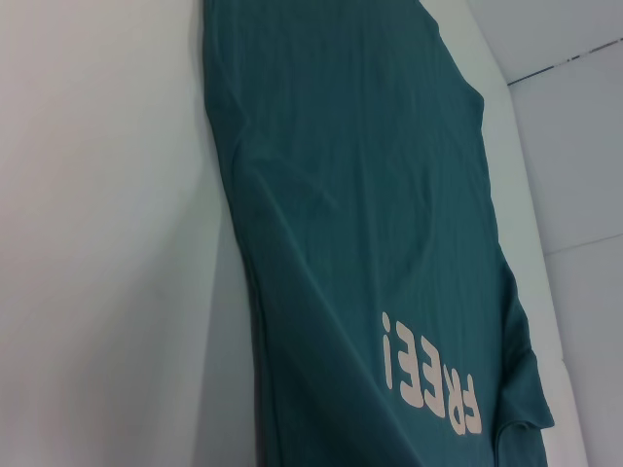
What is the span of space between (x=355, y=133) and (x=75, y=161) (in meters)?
0.253

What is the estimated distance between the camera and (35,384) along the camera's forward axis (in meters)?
0.170

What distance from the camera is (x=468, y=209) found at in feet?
2.104

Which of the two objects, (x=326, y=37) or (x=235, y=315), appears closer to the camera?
(x=235, y=315)

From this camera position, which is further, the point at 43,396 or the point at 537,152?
the point at 537,152

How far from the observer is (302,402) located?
9.96 inches

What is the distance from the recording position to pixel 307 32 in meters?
0.402

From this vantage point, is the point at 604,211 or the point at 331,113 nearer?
the point at 331,113

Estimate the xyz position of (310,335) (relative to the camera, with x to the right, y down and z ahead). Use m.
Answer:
(0.002, 0.042, 0.256)

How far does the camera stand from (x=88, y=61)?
224 mm

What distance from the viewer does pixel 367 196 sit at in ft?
1.350

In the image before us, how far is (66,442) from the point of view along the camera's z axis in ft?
0.570

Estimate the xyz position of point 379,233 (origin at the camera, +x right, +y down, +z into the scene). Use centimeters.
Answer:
(5.2, -0.3, 41.0)

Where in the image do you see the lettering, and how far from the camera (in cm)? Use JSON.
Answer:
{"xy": [428, 374], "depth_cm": 41.8}

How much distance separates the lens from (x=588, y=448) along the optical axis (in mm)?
839

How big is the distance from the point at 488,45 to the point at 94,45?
3.223ft

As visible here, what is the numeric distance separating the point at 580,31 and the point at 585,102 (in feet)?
0.405

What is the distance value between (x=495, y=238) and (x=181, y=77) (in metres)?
0.514
